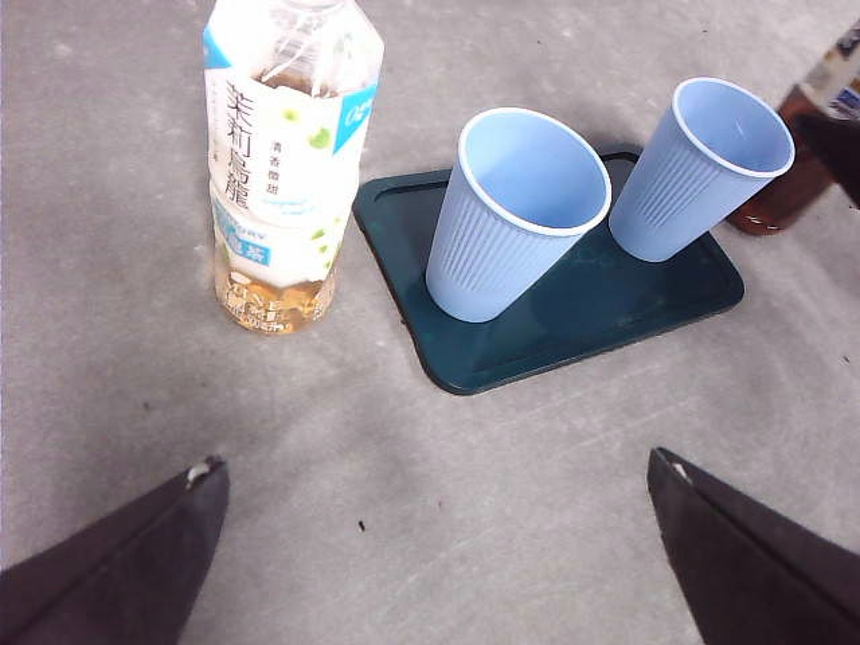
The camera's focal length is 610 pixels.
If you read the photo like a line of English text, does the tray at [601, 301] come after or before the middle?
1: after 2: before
1: after
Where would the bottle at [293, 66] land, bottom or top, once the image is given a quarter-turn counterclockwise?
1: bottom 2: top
1: bottom
